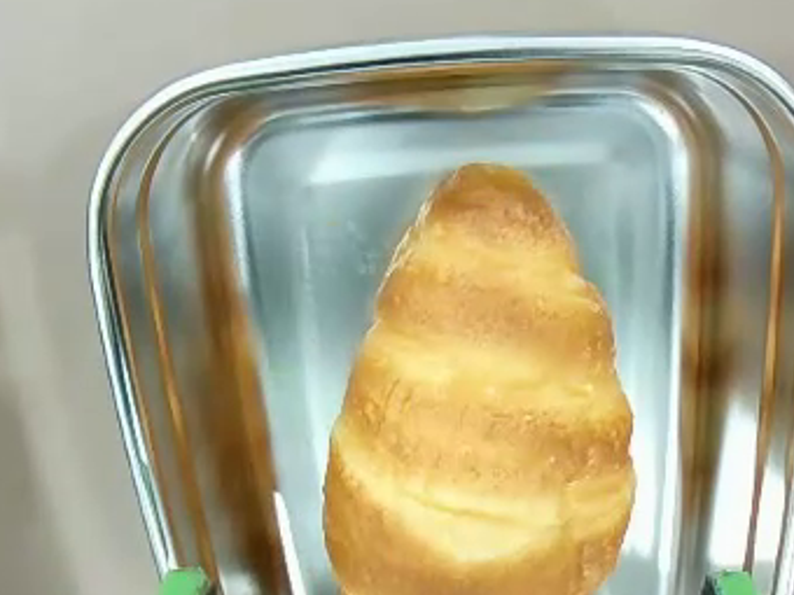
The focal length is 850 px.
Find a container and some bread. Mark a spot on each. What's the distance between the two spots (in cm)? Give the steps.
Container: at (258, 192), depth ≈ 18.5 cm
Bread: at (482, 472), depth ≈ 15.9 cm
Gap across the image ≈ 7.7 cm
Depth gap = 18.5 - 15.9 = 2.6 cm
Distance = sqrt(gap across the image^2 + depth gap^2) = sqrt(7.7^2 + 2.6^2) = 8.1 cm
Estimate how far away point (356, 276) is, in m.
0.192
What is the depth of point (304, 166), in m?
0.183
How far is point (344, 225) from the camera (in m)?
0.188
